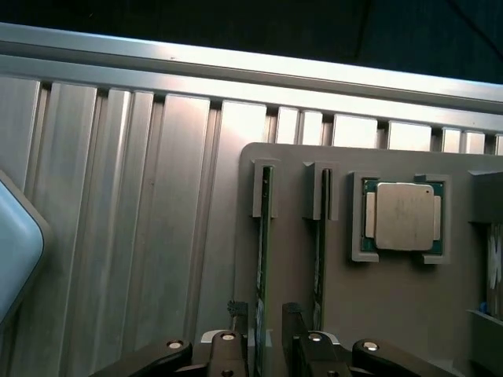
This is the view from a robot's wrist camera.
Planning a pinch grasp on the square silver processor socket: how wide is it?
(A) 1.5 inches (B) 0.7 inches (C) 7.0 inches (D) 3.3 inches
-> A
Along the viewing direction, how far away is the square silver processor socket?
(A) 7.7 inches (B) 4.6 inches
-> A
